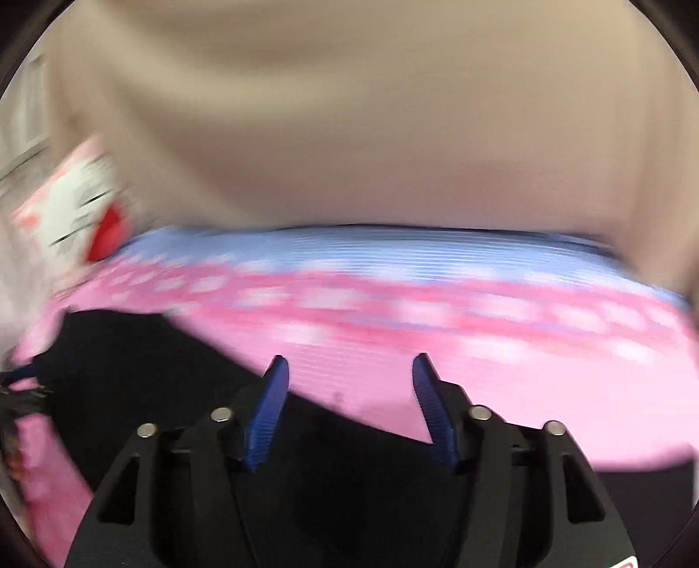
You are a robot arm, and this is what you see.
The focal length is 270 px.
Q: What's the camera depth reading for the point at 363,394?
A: about 0.219 metres
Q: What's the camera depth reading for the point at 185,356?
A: about 0.243 metres
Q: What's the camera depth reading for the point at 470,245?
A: about 0.330 metres
